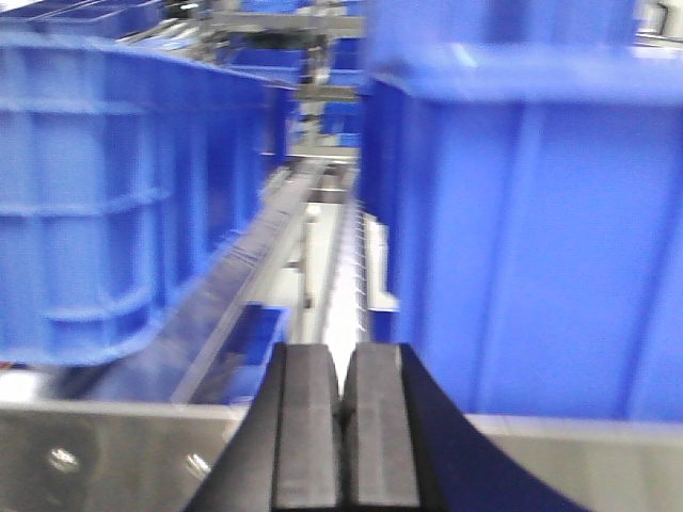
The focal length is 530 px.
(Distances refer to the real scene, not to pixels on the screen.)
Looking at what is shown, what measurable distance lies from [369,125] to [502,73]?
374 millimetres

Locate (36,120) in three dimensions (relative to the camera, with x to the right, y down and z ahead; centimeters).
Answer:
(-13.4, -5.2, 23.4)

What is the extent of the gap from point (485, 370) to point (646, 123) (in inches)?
4.74

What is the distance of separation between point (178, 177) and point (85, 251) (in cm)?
9.3

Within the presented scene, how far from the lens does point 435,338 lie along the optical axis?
0.24m

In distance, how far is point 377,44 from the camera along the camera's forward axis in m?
0.63

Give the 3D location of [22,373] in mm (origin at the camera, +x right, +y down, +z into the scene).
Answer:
(-172, 73, 287)

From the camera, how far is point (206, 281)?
0.39 metres

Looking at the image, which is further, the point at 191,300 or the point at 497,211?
the point at 191,300

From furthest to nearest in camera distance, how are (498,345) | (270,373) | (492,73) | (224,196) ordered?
(224,196) > (498,345) > (492,73) > (270,373)

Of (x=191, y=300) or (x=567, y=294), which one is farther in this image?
(x=191, y=300)

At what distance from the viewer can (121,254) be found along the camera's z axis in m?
0.27

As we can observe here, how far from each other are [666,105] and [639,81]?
1.6 centimetres

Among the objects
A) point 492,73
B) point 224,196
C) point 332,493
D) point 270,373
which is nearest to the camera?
point 332,493

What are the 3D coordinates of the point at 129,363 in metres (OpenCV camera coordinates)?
(-0.117, 0.069, 0.293)

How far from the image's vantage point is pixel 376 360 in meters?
0.10

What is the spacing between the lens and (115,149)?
258 millimetres

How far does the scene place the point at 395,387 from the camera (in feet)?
0.32

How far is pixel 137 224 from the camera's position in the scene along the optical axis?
286 mm

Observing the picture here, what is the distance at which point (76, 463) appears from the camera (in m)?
0.23

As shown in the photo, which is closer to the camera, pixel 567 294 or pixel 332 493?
pixel 332 493

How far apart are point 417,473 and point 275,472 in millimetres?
21

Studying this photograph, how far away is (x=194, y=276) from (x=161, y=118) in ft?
0.39
